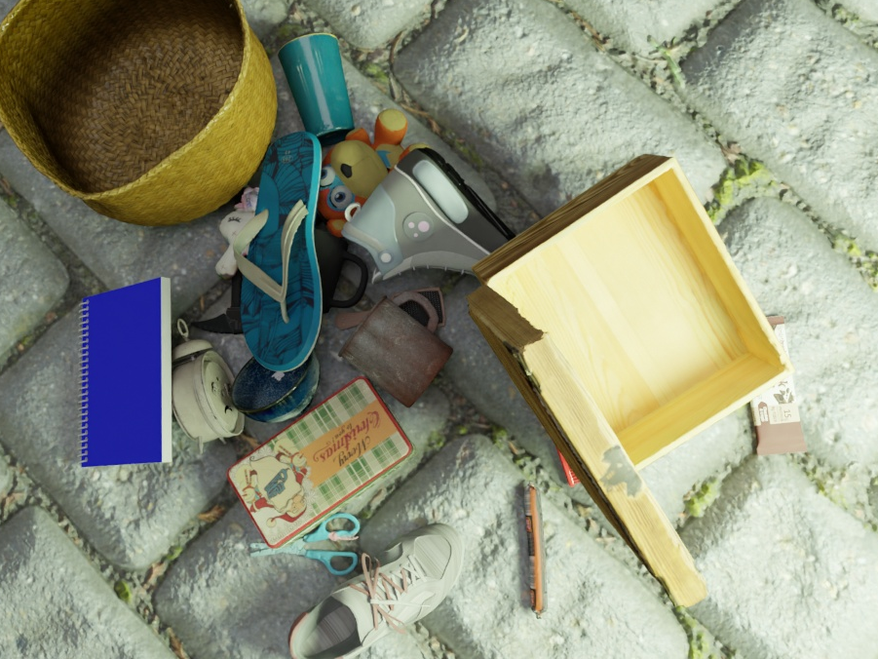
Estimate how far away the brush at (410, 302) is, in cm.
108.9
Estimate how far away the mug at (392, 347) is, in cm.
104.4
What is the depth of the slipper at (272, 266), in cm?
101.9
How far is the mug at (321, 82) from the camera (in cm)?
111.5
